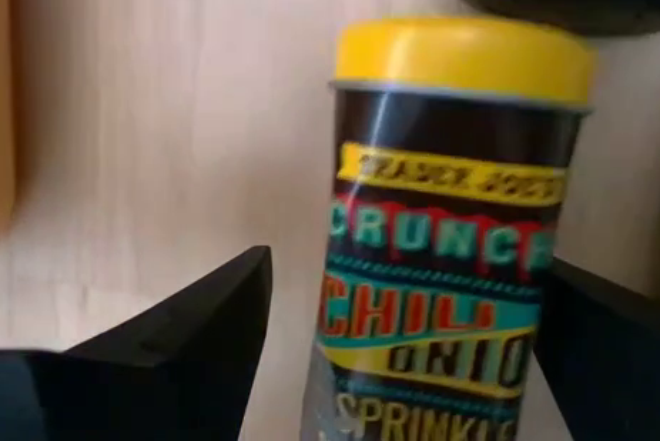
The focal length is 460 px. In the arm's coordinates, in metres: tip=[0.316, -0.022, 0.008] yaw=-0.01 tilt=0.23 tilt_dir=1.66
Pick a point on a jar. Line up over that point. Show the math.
Jar: pixel (408, 341)
Spot straight below the gripper: (383, 269)
Offset right in the image ~ 0.002 m
Offset up in the image ~ -0.002 m
Image right, in the arm's axes = (cos(yaw), sin(yaw)) = (cos(-0.01), sin(-0.01)) = (1.000, -0.010)
Image up, in the arm's axes = (-sin(yaw), cos(yaw)) = (0.010, 1.000)
Move = offset right * image right + offset up * image up = 0.002 * (1.000, -0.010) + (-0.002) * (0.010, 1.000) = (0.002, -0.002) m
Goal = tip + move = (0.316, -0.022) + (0.002, -0.002) = (0.318, -0.024) m
Distance to move = sqrt(0.002**2 + (-0.002)**2) = 0.003 m
Lined up before the move (within 0.02 m)? 0.003 < 0.02, so yes
